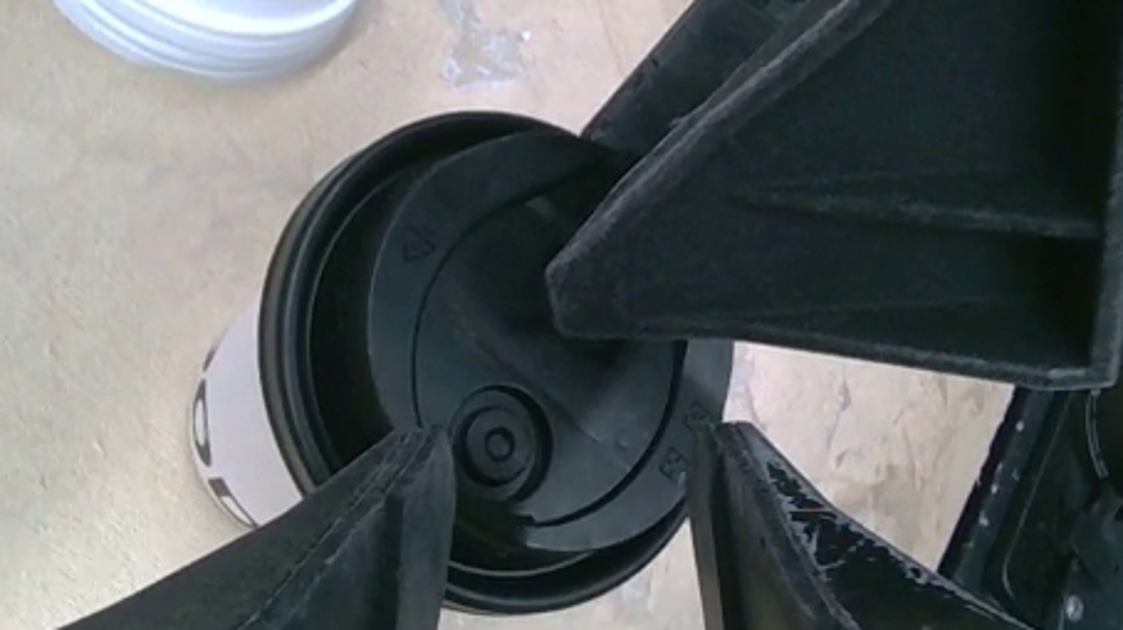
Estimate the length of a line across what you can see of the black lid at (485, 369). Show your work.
True size ≈ 8.5 cm
Opposite edges: (353, 157), (619, 582)
Size in the image = √((619 - 353)² + (582 - 157)²) = 501 px
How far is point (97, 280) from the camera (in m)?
0.253
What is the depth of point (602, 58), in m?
0.358
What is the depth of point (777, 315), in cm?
15.6
